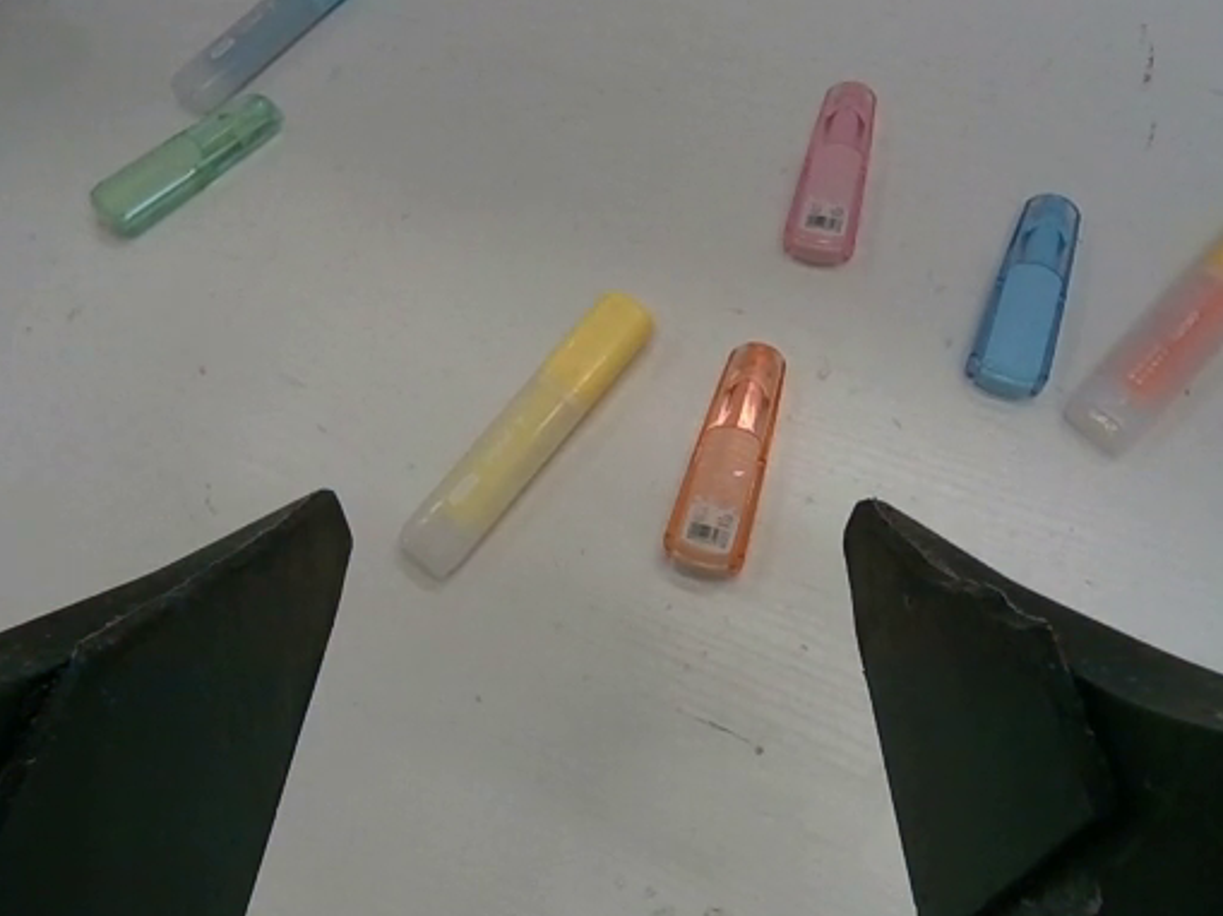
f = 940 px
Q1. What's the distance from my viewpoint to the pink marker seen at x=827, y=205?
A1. 35.5 centimeters

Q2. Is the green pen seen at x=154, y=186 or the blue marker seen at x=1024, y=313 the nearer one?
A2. the blue marker

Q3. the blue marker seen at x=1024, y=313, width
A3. 2.4 centimeters

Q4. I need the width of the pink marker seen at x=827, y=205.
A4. 2.3 centimeters

